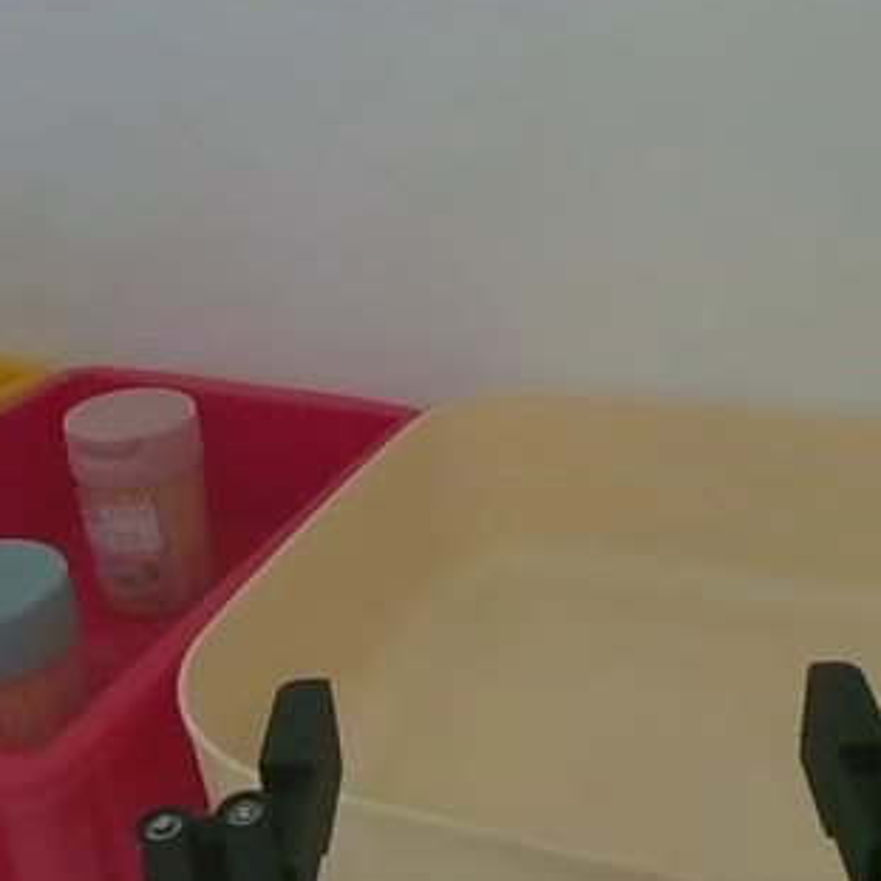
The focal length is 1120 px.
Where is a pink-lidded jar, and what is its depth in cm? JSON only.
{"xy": [134, 437], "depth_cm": 41.3}
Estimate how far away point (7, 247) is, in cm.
52.5
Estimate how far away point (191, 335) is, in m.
0.520
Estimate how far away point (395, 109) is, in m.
0.446
